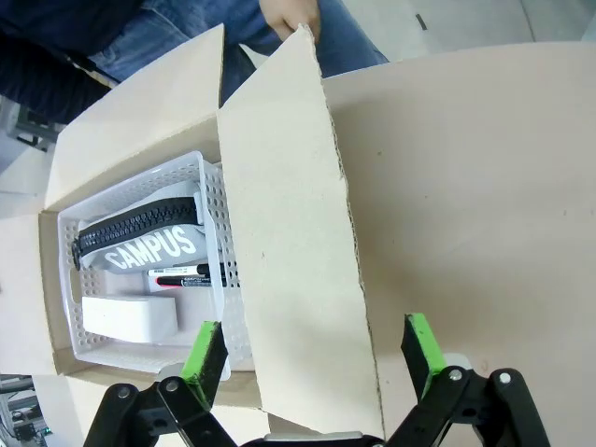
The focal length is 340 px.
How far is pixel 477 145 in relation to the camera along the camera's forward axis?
0.896 feet

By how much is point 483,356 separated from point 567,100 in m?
0.264

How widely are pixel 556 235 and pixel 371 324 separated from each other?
0.194 meters

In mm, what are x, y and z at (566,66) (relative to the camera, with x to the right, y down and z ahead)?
(277, -165, 241)

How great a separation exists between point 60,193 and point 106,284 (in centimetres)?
13.9

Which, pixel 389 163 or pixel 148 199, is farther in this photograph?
pixel 148 199

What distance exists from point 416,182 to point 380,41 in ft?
3.439

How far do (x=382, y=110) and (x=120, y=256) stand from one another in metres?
0.329

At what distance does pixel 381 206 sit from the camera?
29.9cm

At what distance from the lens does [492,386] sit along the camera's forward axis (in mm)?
84

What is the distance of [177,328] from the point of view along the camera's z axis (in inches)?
14.30

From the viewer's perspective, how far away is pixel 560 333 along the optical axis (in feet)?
0.772

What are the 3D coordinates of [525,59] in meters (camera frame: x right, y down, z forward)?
(0.229, -0.168, 0.258)

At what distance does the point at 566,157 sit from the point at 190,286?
0.409 m

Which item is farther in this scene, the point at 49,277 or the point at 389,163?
the point at 49,277

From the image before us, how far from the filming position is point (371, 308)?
0.296 m

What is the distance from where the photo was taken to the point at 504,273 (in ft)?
0.851

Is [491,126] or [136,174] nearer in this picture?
[491,126]

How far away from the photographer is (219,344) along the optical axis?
5.23 inches

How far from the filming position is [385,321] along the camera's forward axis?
0.292 meters

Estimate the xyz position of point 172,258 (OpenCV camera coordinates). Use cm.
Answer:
(-13.4, 3.6, 34.2)
